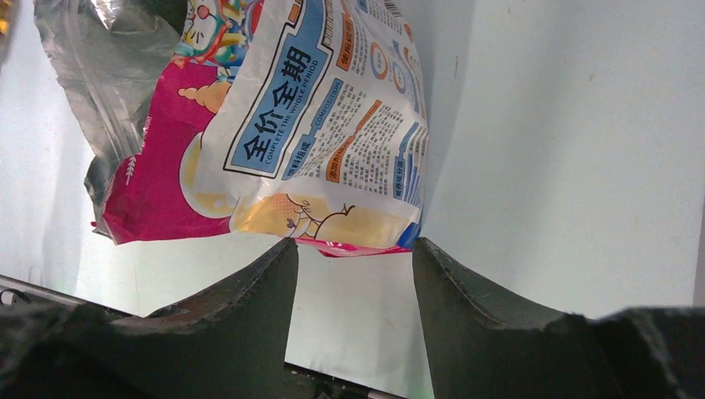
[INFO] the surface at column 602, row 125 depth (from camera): 14.5 inches
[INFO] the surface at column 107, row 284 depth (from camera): 22.1 inches
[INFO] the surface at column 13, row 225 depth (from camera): 25.3 inches
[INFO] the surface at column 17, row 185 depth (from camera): 25.4 inches
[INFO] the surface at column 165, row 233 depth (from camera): 6.8 inches
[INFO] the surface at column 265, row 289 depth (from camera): 3.8 inches
